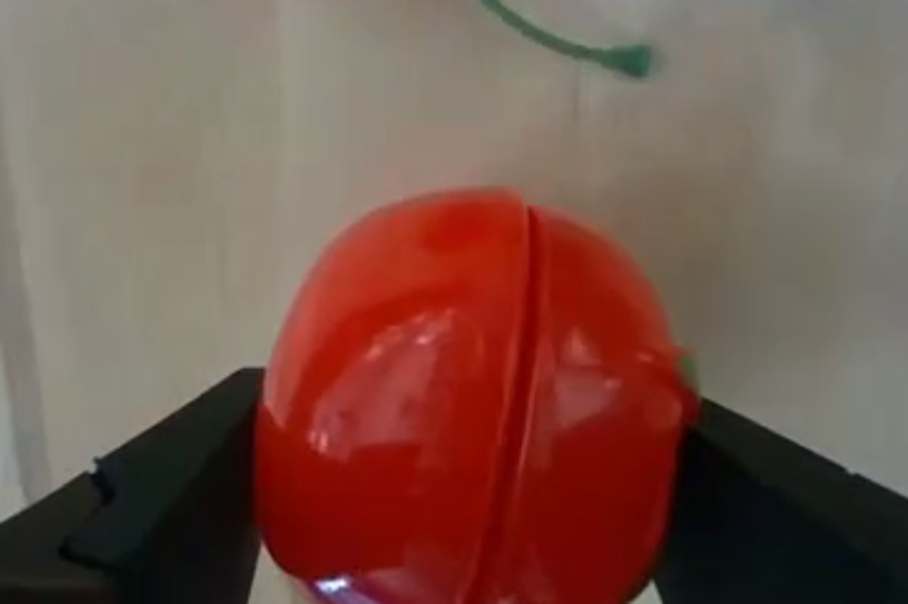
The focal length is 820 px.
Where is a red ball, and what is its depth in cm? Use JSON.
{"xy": [475, 417], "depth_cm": 7.5}
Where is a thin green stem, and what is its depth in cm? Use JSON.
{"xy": [625, 58], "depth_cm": 11.2}
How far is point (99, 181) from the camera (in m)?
0.13
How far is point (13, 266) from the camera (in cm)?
13.3
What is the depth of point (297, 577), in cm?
8.5
